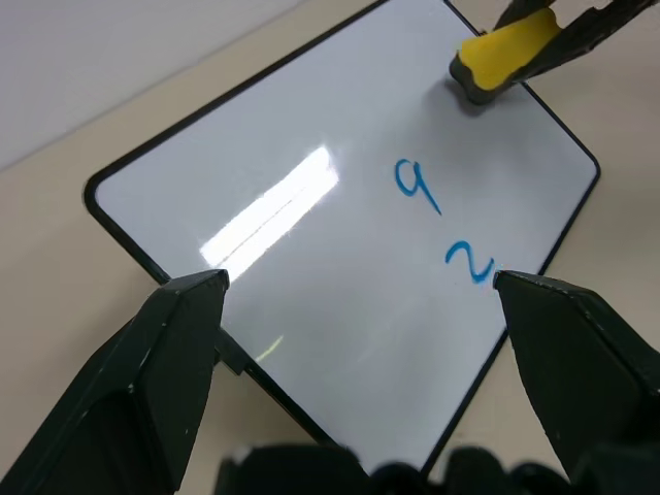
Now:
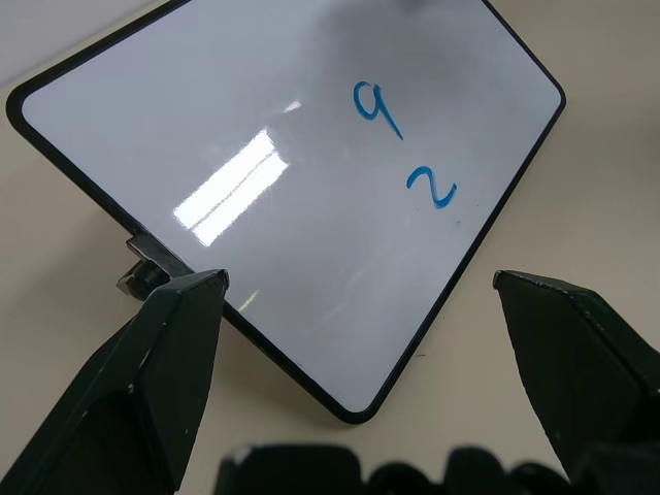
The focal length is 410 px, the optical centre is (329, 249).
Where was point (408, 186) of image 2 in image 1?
[447, 259]
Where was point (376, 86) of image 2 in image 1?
[416, 163]
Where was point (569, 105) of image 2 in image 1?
[605, 177]
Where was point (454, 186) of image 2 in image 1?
[491, 260]
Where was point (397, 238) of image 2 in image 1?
[436, 313]
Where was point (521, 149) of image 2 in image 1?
[557, 221]
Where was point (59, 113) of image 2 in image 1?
[128, 196]
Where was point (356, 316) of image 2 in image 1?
[395, 392]
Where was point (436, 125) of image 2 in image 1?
[474, 200]
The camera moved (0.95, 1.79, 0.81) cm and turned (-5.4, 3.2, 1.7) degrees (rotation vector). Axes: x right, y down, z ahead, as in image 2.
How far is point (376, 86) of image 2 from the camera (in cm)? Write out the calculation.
In image 1: (416, 163)
Lens distortion: small
With the camera's turn undone = (416, 163) rotated by (5.4, -3.2, -1.7) degrees = (391, 121)
Shift in y = 121 - 86 = 35 px
Pixels from centre = 121 - 249 = -128 px
Depth = (focal length * move down - pixels from centre * move ahead) / shift = (410 * 1.79 - (-128) * 0.81) / 35 = (733.9 - (-103.68)) / 35 = 837.58 / 35 = 23.9 cm
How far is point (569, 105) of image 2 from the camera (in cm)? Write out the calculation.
In image 1: (605, 177)
Lens distortion: small
With the camera's turn undone = (605, 177) rotated by (5.4, -3.2, -1.7) degrees = (576, 132)
Shift in y = 132 - 105 = 27 px
Pixels from centre = 132 - 249 = -117 px
Depth = (focal length * move down - pixels from centre * move ahead) / shift = (410 * 1.79 - (-117) * 0.81) / 27 = (733.9 - (-94.77)) / 27 = 828.67 / 27 = 30.7 cm
